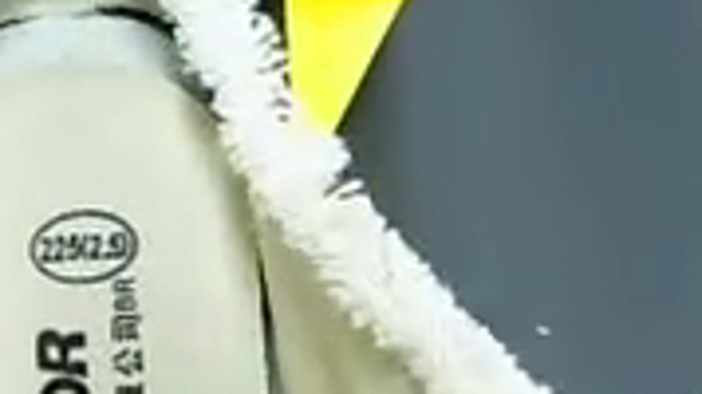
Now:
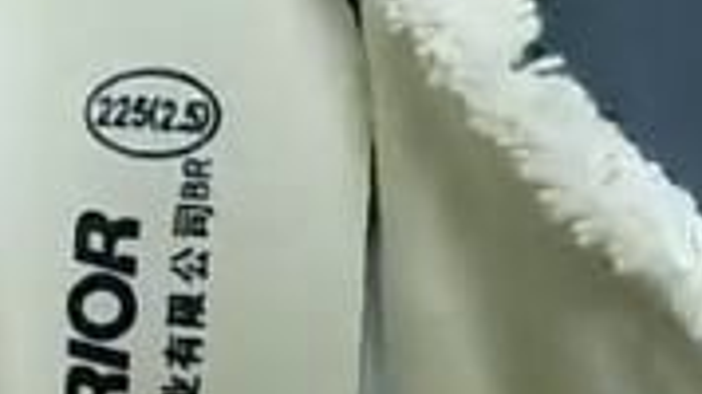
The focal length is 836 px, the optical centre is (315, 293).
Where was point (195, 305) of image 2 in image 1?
[136, 392]
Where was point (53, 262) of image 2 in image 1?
[21, 374]
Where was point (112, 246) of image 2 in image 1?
[66, 355]
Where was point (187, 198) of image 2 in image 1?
[119, 310]
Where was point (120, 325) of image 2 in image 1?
out of view
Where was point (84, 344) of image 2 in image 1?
out of view
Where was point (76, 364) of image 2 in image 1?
out of view
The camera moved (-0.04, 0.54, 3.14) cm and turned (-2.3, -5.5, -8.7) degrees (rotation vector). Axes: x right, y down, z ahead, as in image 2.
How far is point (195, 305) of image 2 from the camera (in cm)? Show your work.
Same point in image 1: (136, 392)
Lens distortion: small
With the camera's turn undone = (136, 392) rotated by (2.3, 5.5, 8.7) degrees = (209, 335)
Shift in y = 335 − 305 = 30 px
Pixels from centre = 335 − 293 = 42 px
Depth = (focal length × move down − pixels from centre × move ahead) ÷ shift = (836 × 0.54 − 42 × 3.14) ÷ 30 = (451.44 − 131.88) ÷ 30 = 319.56 ÷ 30 = 10.7 cm
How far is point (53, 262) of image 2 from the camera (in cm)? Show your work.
Same point in image 1: (21, 374)
Lens distortion: too large to triangulate
Depth ≈ 9.7 cm
